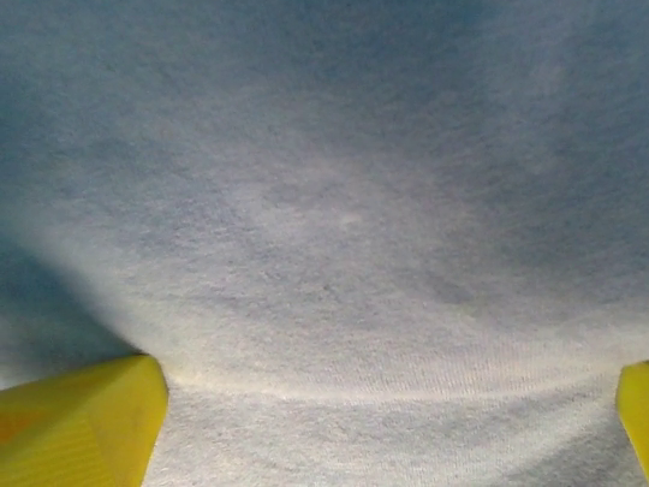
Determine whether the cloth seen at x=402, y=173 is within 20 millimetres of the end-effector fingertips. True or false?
False.
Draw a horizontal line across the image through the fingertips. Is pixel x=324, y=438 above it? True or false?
False.
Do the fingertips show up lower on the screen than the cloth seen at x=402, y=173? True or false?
True.
